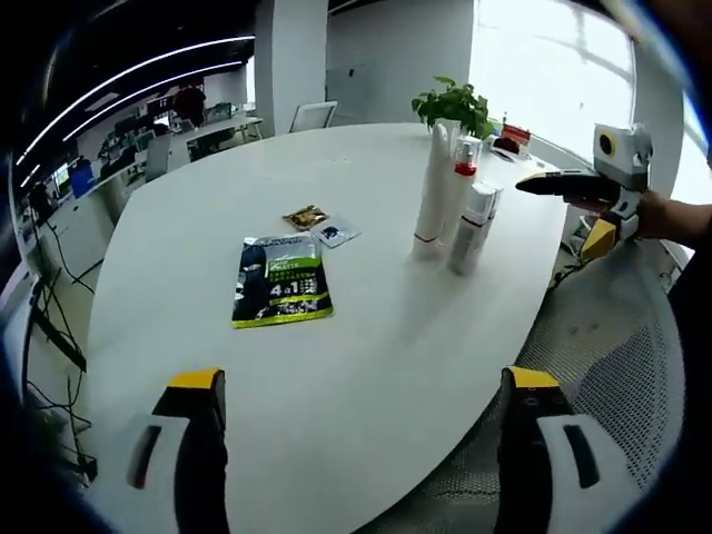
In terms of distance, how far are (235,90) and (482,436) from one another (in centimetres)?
633.0

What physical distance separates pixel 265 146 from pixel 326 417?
976 millimetres

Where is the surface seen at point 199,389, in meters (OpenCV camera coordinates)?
(-0.068, 0.052, 0.071)

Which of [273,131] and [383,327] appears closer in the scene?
[383,327]

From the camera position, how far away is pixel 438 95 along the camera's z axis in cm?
80.0

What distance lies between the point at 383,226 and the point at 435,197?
135 millimetres

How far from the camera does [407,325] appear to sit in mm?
245

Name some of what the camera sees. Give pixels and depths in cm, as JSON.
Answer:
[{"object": "potted plant", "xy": [452, 107], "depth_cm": 77.3}, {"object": "sachet", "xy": [280, 296], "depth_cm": 26.3}]

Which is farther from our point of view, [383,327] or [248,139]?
[248,139]

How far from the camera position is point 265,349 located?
0.214 meters

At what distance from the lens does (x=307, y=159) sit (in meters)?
0.648

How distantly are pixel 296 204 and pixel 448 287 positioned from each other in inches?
12.45

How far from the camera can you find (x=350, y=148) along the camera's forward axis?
75.6 cm

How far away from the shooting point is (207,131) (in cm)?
173.6

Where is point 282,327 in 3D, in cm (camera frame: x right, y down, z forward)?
(-8.5, 6.5, 23.5)

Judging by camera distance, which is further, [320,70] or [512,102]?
[320,70]

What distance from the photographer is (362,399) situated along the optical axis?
7.22 inches

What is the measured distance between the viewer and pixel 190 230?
0.365 m
